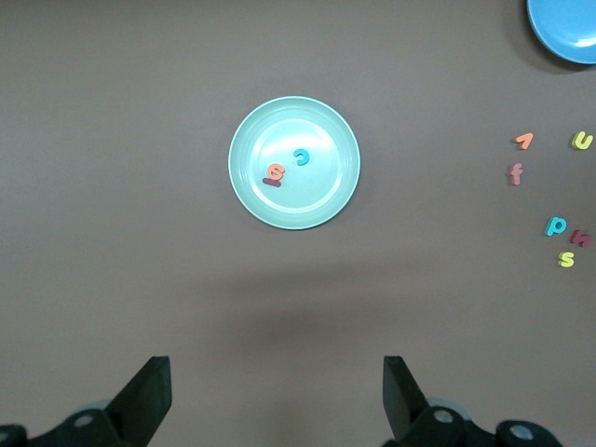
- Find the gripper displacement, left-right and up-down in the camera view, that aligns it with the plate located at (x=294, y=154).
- 0.0 centimeters right, then 14.0 centimeters up
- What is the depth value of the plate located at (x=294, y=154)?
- roughly 55.7 centimeters
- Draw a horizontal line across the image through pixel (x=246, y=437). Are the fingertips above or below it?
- above
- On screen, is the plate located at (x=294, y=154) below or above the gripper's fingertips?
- above
